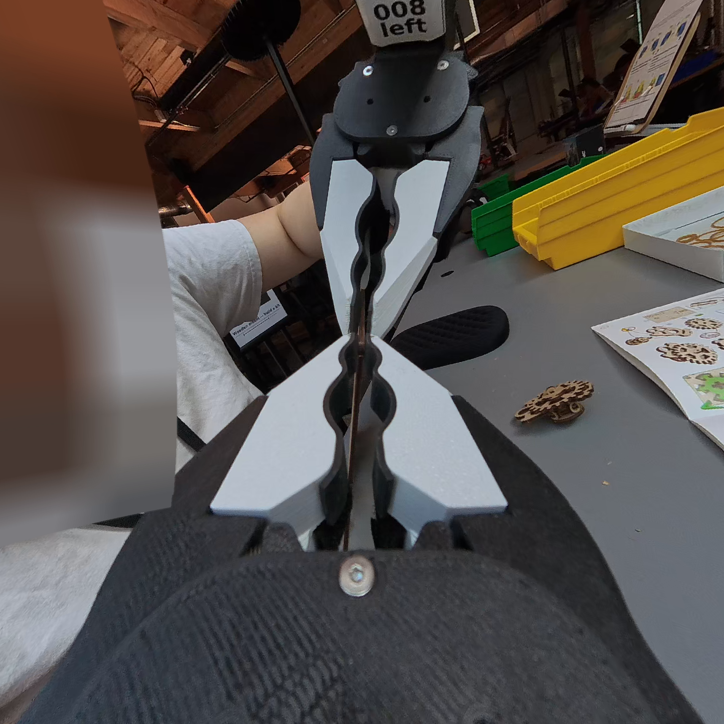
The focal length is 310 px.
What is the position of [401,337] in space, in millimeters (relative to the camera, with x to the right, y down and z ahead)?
(66, -41, 506)

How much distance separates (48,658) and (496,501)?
0.31 meters

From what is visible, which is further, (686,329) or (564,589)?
(686,329)

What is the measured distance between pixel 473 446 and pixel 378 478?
25 mm

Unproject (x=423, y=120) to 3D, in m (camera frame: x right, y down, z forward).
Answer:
(0.032, -0.124, 0.158)

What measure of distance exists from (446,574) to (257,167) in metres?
6.13

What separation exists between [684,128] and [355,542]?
0.80m

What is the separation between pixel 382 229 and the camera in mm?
190

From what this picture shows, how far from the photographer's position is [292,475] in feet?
0.23

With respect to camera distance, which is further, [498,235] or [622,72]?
[622,72]

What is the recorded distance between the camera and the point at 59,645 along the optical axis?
7.97 inches

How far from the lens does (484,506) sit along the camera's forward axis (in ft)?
0.21

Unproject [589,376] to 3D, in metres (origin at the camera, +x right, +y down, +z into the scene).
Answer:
(0.203, 0.013, 0.272)

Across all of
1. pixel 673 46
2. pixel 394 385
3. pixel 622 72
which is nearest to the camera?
pixel 394 385

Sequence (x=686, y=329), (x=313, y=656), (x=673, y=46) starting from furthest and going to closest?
(x=673, y=46)
(x=686, y=329)
(x=313, y=656)

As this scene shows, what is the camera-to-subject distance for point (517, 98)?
484.0cm

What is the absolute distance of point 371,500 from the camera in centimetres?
26.6

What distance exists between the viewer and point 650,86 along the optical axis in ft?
2.75

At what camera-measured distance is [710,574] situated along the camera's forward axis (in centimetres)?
13.8

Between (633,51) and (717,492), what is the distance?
5.01m

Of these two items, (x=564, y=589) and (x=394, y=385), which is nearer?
(x=564, y=589)

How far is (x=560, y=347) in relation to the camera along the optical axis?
1.063 feet
